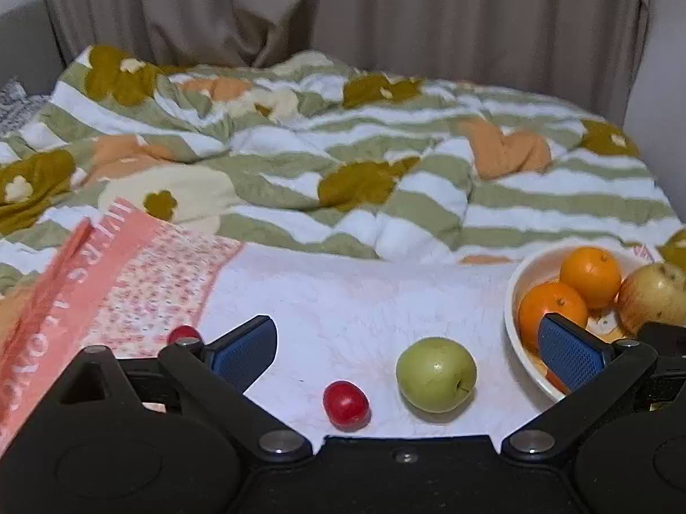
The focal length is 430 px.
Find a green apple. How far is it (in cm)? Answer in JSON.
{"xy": [436, 372], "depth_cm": 26.8}
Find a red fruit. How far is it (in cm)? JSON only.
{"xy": [345, 405], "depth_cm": 26.5}
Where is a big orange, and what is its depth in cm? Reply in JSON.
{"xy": [557, 297], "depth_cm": 31.5}
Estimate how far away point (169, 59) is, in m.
1.205
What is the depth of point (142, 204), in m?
0.670
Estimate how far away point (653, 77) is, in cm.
110.4
